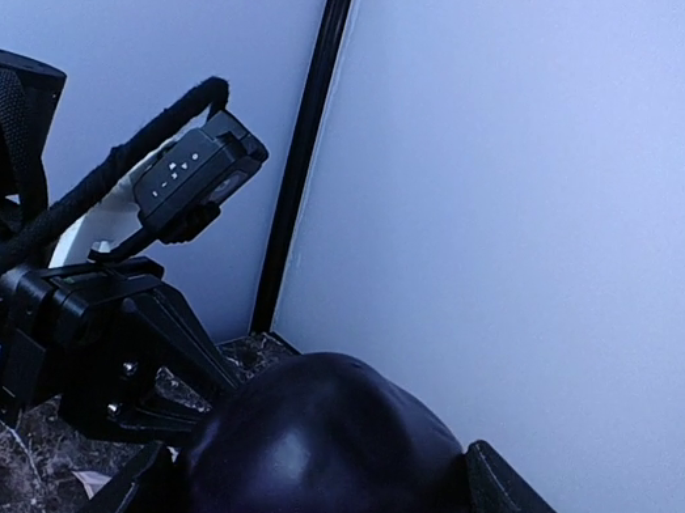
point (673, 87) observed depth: 16.2 in
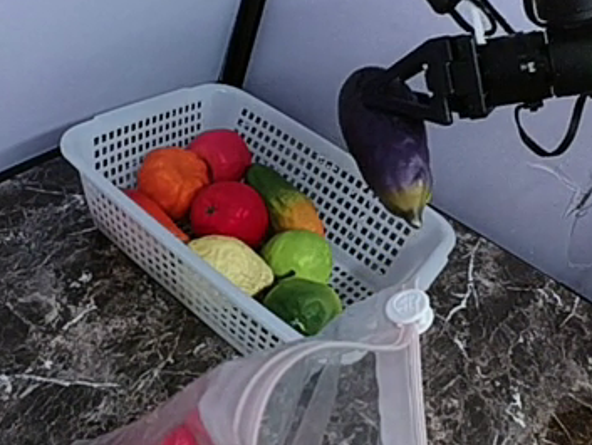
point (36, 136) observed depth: 25.7 in
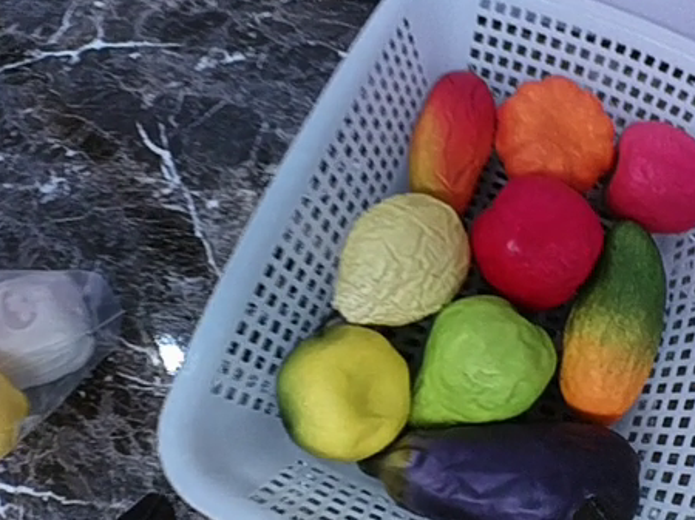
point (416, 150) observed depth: 12.8 in
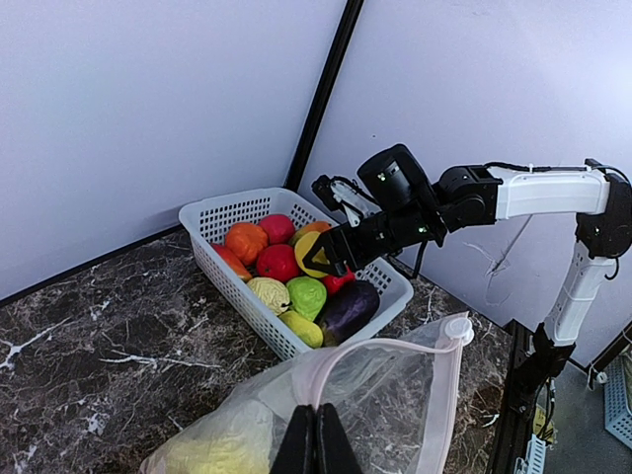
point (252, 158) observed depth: 31.1 in
